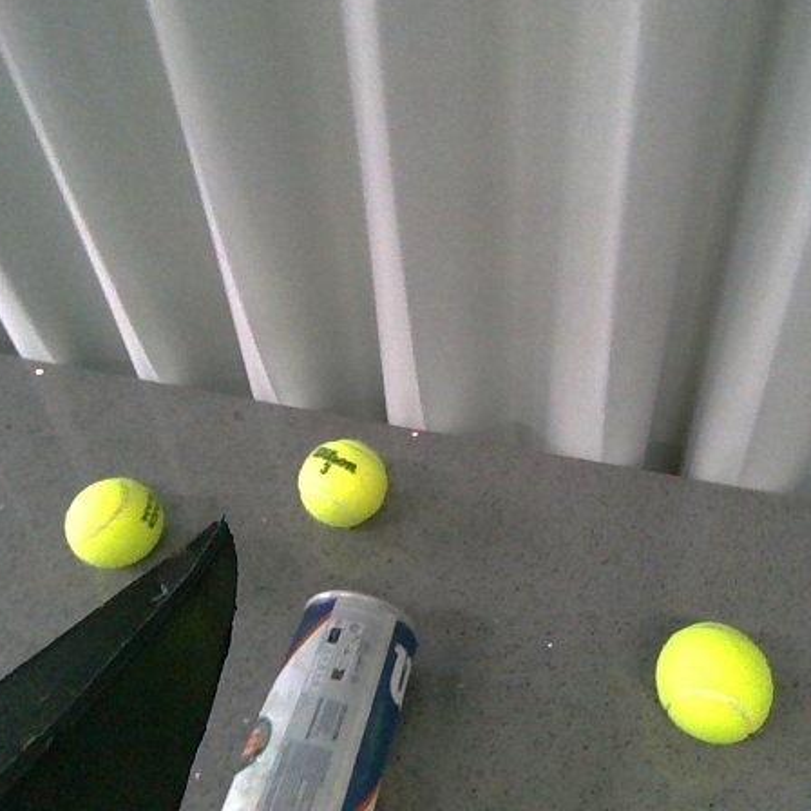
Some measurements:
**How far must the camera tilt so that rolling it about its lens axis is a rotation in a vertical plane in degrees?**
40

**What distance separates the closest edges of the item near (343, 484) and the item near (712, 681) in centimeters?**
23

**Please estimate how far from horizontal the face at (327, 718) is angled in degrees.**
13

